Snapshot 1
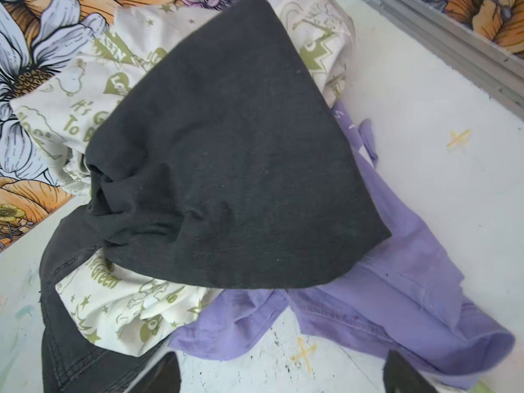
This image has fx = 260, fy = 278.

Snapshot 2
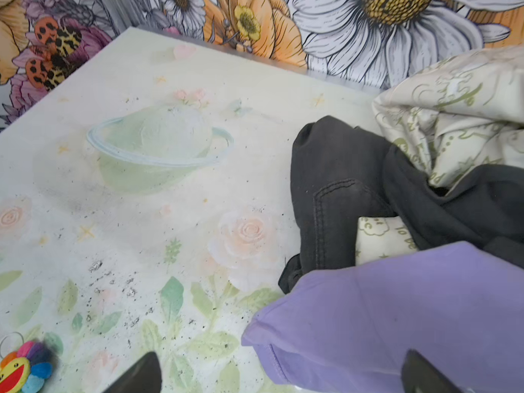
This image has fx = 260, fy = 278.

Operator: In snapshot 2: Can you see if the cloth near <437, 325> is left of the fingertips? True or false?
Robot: False.
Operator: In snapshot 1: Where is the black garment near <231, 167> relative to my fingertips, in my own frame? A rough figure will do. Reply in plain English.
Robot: Relative to the gripper's fingertips, the black garment near <231, 167> is positioned 4 cm to the left, 3 cm up and 15 cm forward.
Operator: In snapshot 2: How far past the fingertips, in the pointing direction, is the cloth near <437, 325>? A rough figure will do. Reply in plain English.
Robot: Ignoring sideways offset, the cloth near <437, 325> is ahead of the fingertips along the gripper's axis by 6 cm.
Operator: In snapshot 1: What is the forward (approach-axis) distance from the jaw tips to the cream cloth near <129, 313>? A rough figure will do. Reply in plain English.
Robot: Moving straight along its axis, the tool tip reaches the level of the cream cloth near <129, 313> after 9 cm.
